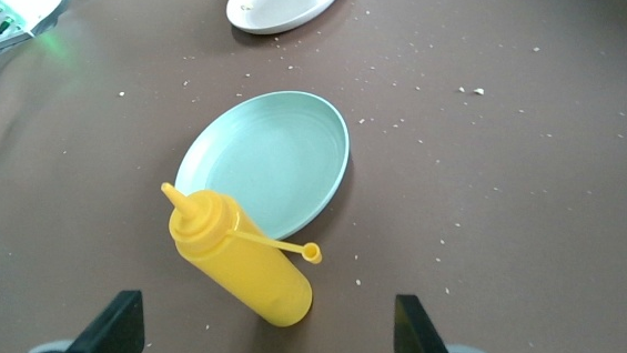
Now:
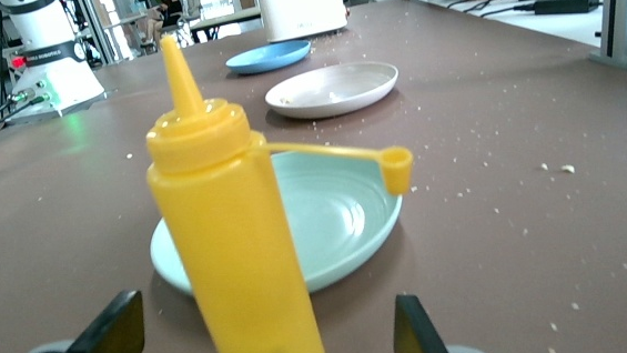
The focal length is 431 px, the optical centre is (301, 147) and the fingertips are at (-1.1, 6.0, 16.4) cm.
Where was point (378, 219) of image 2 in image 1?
[336, 159]
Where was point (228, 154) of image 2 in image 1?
[224, 238]
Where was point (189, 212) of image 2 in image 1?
[211, 268]
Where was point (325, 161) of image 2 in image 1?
[290, 101]
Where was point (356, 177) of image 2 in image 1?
[316, 115]
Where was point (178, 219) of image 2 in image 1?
[206, 270]
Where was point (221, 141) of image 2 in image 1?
[218, 233]
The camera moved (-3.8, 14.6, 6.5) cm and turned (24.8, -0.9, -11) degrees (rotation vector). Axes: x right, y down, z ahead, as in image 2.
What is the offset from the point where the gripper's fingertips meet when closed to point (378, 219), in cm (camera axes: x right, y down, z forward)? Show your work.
Match in image 1: (336, 159)
Lens distortion: small
Corrected for the turn = (336, 159) rotated by (-24.8, 0.9, 11) degrees = (325, 368)
Disparity in y = 368 - 219 = 149 px
Pixels from centre = 368 - 147 = 221 px
Depth = (focal length * move down - pixels from centre * move ahead) / disparity = (431 * 14.6 - 221 * 6.5) / 149 = (6292.6 - 1436.5) / 149 = 4856.1 / 149 = 32.6 cm
Right of the camera = (x - centre x) * depth / focal length = (378 - 301) * 32.6 / 431 = 5.8 cm
Down from the camera = (y - centre y) * depth / focal length = (219 - 147) * 32.6 / 431 = 5.4 cm
From the fingertips = (right, down, depth) - fingertips = (5.8, 5.4, 32.6) - (-1.1, 6.0, 16.4) = (6.9, -0.6, 16.2) cm
Between the fingers? no
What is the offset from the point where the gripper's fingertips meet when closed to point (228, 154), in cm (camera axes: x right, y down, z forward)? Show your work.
Match in image 1: (224, 238)
Lens distortion: small
Corrected for the turn = (224, 238) rotated by (-24.8, 0.9, 11) degrees = (176, 445)
Disparity in y = 445 - 154 = 291 px
Pixels from centre = 445 - 147 = 298 px
Depth = (focal length * move down - pixels from centre * move ahead) / disparity = (431 * 14.6 - 298 * 6.5) / 291 = (6292.6 - 1937) / 291 = 4355.6 / 291 = 15.0 cm
Right of the camera = (x - centre x) * depth / focal length = (228 - 301) * 15.0 / 431 = -2.5 cm
Down from the camera = (y - centre y) * depth / focal length = (154 - 147) * 15.0 / 431 = 0.2 cm
From the fingertips = (right, down, depth) - fingertips = (-2.5, 0.2, 15.0) - (-1.1, 6.0, 16.4) = (-1.4, -5.8, -1.4) cm
Between the fingers? no
